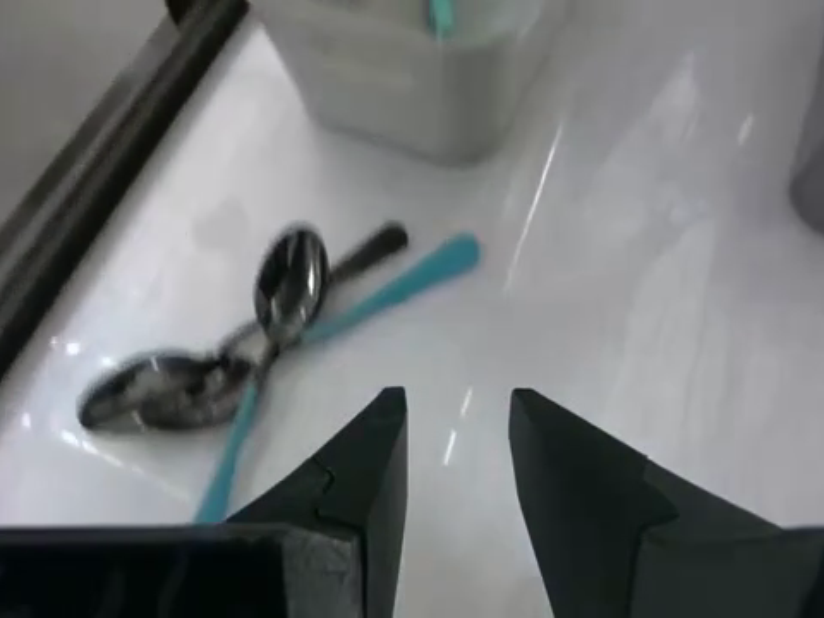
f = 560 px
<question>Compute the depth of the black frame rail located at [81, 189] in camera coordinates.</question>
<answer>I'd estimate 12.0 in.</answer>
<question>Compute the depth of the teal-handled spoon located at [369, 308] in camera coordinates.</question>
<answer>I'd estimate 10.5 in.</answer>
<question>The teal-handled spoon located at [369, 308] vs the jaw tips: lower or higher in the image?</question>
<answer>The teal-handled spoon located at [369, 308] is higher in the image.</answer>
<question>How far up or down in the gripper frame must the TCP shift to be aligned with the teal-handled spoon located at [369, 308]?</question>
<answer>You'd move 1.3 in down.</answer>
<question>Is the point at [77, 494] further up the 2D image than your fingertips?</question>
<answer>No.</answer>
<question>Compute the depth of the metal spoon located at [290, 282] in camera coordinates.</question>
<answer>I'd estimate 10.1 in.</answer>
